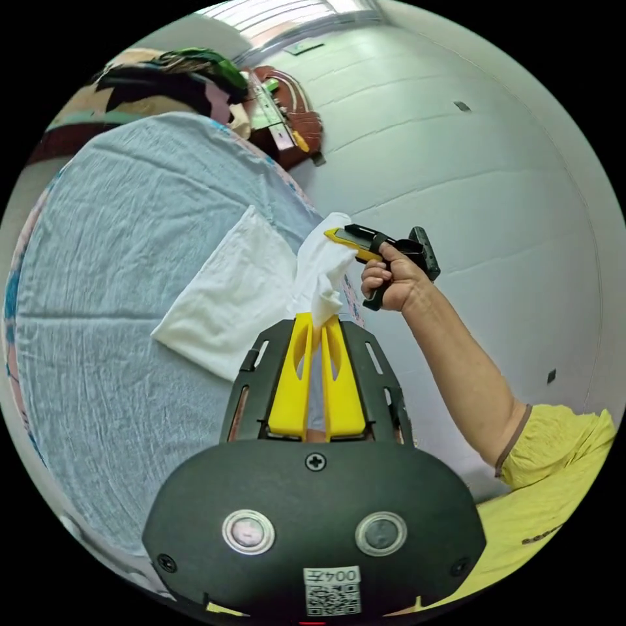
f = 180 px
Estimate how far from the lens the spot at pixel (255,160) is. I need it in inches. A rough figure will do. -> 22
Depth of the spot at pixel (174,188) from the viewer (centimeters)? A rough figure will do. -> 27
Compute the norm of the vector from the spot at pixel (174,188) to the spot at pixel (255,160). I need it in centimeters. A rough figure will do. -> 48
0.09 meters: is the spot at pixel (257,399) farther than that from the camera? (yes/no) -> no
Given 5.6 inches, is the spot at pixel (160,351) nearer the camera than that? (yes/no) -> no
